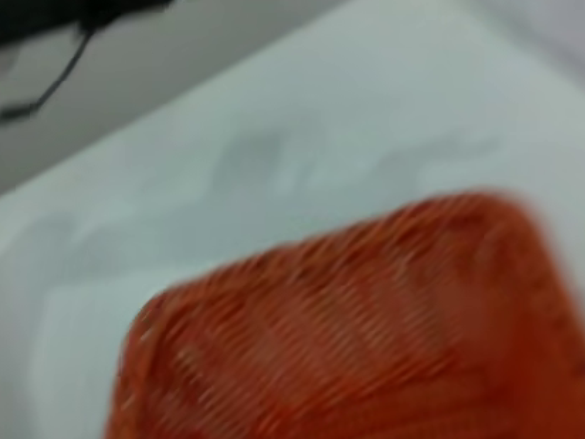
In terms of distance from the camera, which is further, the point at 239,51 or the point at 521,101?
the point at 239,51

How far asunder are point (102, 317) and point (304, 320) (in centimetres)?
19.2

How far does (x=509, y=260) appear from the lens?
0.357 m

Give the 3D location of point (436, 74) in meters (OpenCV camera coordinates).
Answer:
(0.101, -0.101, 0.606)

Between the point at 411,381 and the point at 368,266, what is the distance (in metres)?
0.064

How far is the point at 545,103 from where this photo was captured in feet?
1.788

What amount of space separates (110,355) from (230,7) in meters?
0.322

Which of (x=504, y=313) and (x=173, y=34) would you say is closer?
(x=504, y=313)

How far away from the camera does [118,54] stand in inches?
27.73

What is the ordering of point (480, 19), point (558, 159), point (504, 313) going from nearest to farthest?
point (504, 313)
point (558, 159)
point (480, 19)

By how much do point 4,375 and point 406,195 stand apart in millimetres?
276

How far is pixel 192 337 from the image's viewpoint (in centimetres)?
40.9

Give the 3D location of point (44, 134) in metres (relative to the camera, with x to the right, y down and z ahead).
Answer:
(-0.203, -0.070, 0.720)

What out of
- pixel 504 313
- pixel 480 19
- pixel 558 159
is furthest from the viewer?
pixel 480 19

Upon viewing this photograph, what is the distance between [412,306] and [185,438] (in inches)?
4.82

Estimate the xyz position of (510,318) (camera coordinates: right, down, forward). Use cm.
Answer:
(9.4, 4.3, 36.6)

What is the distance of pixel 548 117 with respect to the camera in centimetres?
53.5

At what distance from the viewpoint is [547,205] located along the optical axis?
0.485m

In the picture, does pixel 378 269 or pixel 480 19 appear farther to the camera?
pixel 480 19

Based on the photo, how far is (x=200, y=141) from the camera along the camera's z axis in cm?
65.6

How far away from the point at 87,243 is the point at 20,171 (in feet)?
0.509

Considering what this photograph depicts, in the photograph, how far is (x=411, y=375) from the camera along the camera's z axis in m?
0.412

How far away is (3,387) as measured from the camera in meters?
0.538
